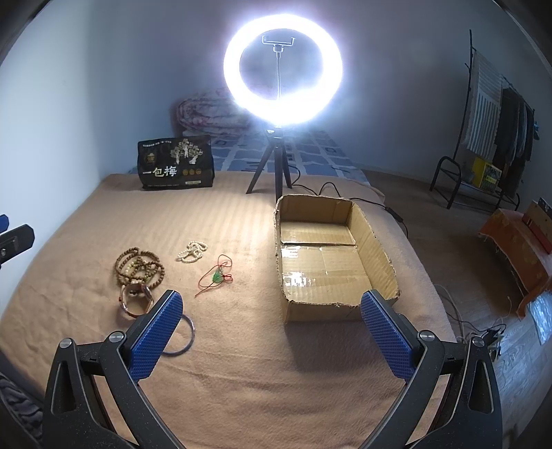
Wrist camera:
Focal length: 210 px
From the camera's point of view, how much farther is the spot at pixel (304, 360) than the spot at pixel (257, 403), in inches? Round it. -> 2 inches
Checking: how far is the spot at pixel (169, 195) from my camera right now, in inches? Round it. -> 22 inches
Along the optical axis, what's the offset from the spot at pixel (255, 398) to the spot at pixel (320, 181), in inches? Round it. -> 18 inches
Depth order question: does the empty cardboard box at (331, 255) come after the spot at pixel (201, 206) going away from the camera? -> no
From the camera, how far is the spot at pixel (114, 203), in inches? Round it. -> 20 inches
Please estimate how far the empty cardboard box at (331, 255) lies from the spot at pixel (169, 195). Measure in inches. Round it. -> 18 inches
